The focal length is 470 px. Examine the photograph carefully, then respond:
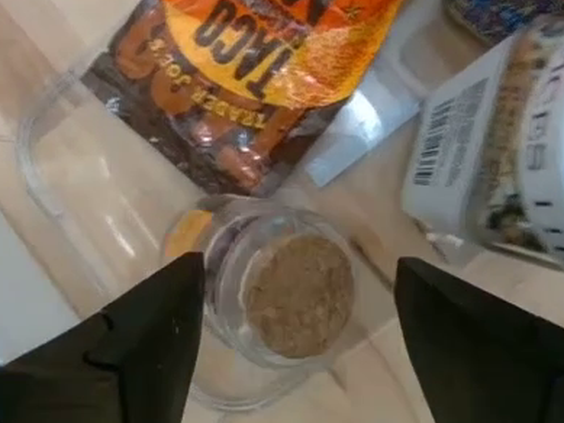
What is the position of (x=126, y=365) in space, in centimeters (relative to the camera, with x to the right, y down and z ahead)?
(-2.0, 2.0, 6.0)

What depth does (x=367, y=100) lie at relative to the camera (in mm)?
162

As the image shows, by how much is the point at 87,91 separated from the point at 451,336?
152mm

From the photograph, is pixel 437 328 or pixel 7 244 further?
pixel 7 244

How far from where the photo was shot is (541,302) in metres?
0.16

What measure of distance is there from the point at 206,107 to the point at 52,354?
116mm

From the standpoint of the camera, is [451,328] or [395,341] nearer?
[451,328]

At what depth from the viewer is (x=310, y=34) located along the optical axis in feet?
0.50

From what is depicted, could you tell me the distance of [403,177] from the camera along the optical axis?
0.16m

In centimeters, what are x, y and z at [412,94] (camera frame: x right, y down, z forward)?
(4.4, -4.0, 16.1)

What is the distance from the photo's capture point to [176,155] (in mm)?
168

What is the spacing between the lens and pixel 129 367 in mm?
61

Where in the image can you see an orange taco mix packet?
[231,48]

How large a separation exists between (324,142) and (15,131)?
0.12 m

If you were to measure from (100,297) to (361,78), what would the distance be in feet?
0.41

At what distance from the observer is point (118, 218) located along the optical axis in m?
0.17

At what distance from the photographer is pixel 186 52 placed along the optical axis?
161 mm
